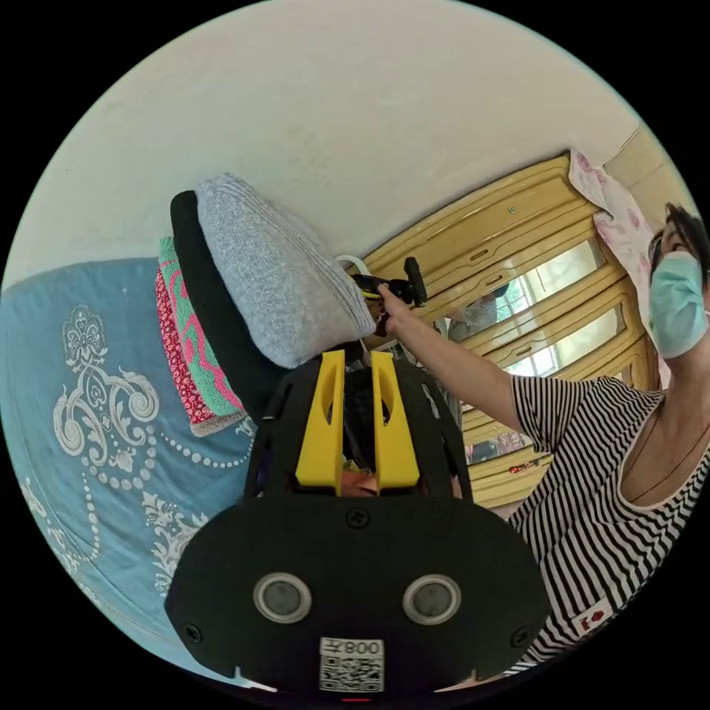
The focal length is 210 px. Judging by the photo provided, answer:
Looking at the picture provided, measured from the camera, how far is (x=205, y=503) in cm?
27.5

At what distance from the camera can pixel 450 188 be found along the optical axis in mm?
683

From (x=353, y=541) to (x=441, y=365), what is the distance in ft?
1.21

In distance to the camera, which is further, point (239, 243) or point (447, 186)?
point (447, 186)

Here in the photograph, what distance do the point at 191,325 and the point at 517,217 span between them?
48.60 inches

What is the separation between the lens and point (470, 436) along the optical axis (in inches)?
44.77

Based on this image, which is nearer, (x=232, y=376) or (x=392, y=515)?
(x=392, y=515)

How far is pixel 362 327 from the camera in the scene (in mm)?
356

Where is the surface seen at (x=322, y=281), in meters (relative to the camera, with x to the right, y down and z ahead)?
(-0.053, -0.120, 0.290)

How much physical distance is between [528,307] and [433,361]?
854 millimetres

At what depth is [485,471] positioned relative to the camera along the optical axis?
3.852 ft

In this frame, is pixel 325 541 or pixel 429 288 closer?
pixel 325 541

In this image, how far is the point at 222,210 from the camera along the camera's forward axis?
0.647 feet

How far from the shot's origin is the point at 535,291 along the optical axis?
757 millimetres

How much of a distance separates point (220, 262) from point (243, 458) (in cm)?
39.3

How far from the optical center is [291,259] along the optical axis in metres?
0.24

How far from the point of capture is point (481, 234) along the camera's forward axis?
0.75m

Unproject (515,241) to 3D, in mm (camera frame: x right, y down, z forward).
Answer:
(722, -556, 686)

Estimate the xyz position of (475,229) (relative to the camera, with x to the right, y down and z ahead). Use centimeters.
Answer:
(54.3, -61.9, 75.4)

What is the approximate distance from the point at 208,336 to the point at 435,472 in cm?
29.8

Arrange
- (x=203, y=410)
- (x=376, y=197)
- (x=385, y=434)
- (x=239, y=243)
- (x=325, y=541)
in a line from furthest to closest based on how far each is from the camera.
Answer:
(x=376, y=197) > (x=203, y=410) > (x=239, y=243) > (x=385, y=434) > (x=325, y=541)

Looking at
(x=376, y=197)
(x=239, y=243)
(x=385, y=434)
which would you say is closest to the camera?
(x=385, y=434)

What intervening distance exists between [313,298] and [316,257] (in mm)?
121
